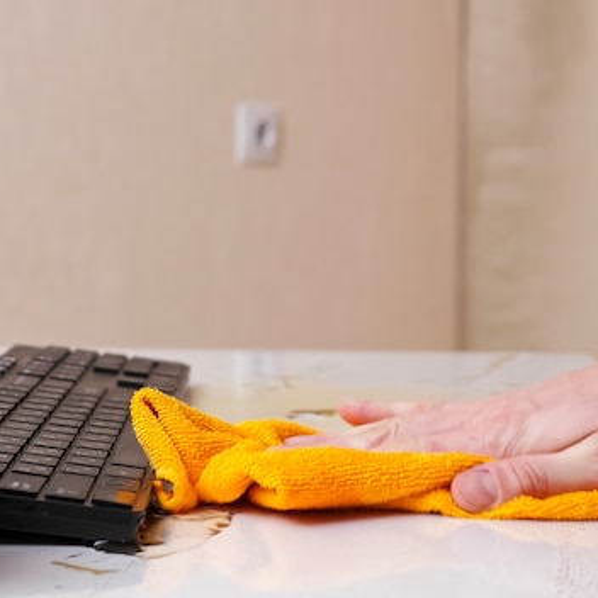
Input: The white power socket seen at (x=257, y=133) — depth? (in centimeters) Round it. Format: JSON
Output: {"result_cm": 247}
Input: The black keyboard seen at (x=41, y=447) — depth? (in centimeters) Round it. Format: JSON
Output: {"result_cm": 88}
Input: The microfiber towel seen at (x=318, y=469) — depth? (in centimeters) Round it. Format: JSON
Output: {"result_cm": 86}
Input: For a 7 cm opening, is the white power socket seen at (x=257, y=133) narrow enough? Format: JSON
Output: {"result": false}
